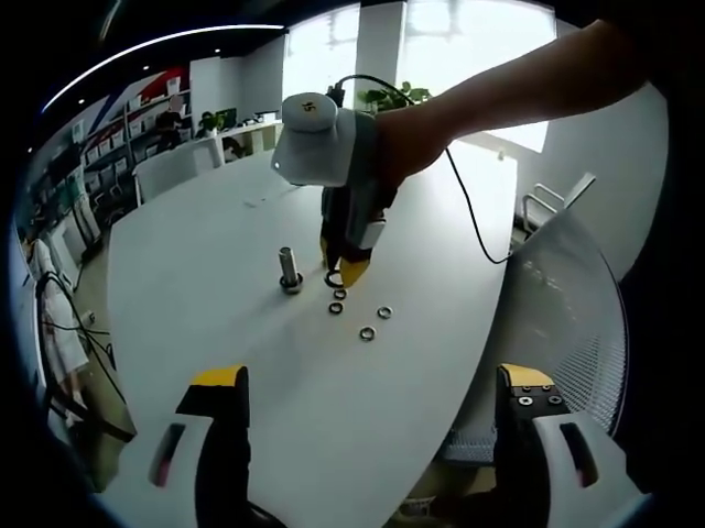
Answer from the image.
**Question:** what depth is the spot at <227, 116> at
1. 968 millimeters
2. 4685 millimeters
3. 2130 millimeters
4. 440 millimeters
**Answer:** 3

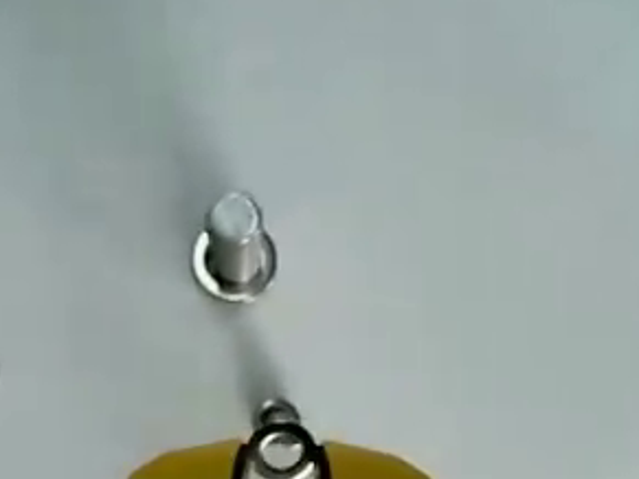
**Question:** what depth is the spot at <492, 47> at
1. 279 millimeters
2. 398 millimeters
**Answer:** 1

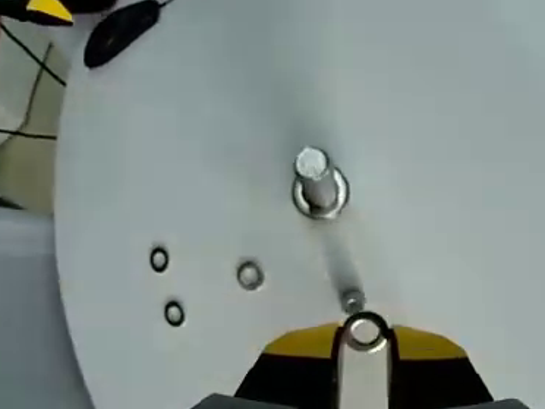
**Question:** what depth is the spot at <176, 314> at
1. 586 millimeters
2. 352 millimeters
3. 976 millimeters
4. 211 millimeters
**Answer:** 4

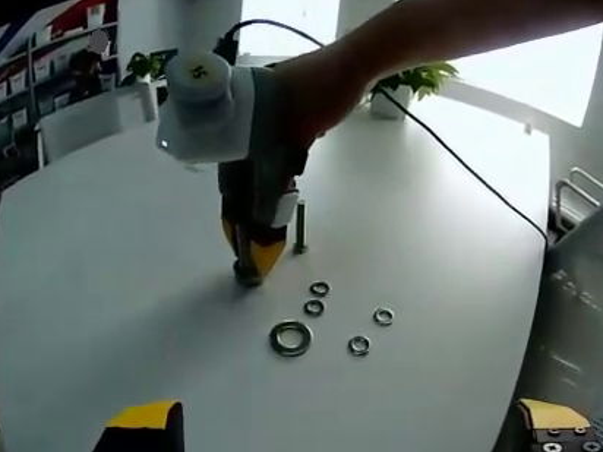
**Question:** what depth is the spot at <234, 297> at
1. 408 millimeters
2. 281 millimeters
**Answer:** 2

